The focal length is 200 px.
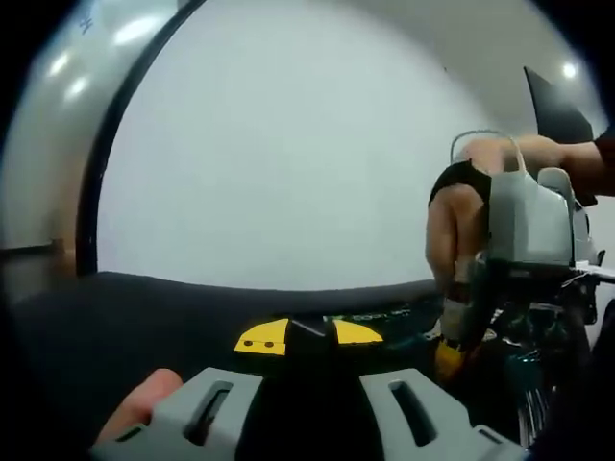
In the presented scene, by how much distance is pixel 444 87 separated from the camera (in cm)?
86.4

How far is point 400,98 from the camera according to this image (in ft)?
2.27

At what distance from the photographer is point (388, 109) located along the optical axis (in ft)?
2.18

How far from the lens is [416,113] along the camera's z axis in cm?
72.9

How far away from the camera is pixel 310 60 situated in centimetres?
54.1

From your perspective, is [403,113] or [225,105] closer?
[225,105]

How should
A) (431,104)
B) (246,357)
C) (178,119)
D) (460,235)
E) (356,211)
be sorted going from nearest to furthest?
(246,357)
(460,235)
(178,119)
(356,211)
(431,104)

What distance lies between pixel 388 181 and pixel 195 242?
0.63m

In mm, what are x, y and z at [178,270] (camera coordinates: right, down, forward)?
(-338, 101, 430)

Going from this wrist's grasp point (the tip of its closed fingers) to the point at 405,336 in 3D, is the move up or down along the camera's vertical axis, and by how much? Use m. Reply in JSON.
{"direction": "down", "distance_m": 0.082}

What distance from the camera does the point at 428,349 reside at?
171 mm

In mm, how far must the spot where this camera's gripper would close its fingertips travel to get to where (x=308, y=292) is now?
400

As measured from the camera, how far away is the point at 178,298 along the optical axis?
0.978 feet

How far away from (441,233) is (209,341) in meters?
0.25

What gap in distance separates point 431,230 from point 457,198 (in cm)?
3.5

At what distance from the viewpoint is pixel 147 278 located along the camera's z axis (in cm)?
37.8

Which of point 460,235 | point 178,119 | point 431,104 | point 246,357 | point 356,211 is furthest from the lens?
point 431,104

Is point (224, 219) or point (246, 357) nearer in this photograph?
point (246, 357)

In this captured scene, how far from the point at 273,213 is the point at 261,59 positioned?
0.53 meters

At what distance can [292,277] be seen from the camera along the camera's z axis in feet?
1.79

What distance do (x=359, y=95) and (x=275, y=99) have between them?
1.057 feet

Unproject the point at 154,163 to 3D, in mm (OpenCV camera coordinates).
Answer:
(-413, -175, 395)

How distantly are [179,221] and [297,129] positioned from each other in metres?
0.41

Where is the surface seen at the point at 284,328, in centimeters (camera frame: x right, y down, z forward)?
(-1.3, 4.9, 9.3)

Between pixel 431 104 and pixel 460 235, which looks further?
pixel 431 104

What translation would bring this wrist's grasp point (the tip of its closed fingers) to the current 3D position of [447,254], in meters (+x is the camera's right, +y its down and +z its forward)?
(0.108, -0.032, 0.007)

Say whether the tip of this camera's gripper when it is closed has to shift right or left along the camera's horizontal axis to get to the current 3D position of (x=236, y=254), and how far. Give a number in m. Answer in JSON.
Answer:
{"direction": "left", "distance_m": 0.186}
